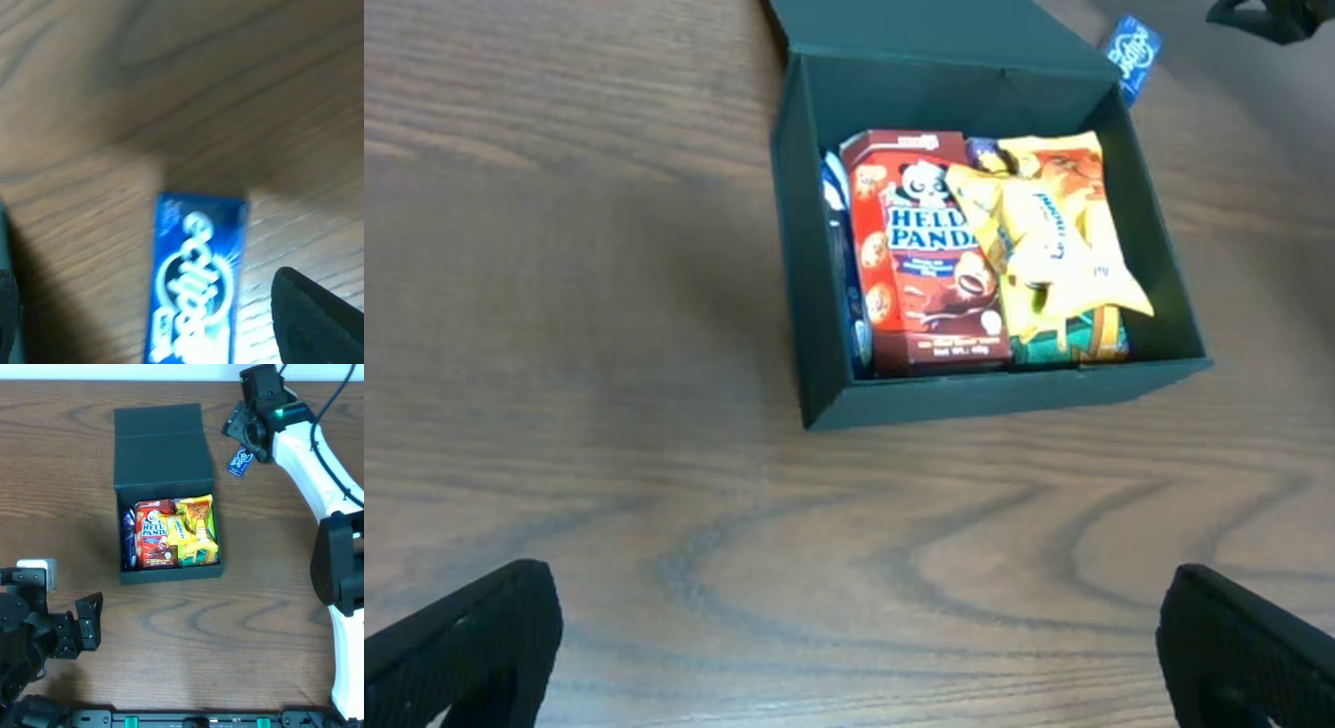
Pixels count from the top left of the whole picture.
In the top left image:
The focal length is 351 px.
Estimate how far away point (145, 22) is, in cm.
17.6
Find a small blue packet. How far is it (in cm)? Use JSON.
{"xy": [196, 278], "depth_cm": 14.3}
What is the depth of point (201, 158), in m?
0.166
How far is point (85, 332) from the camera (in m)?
0.184
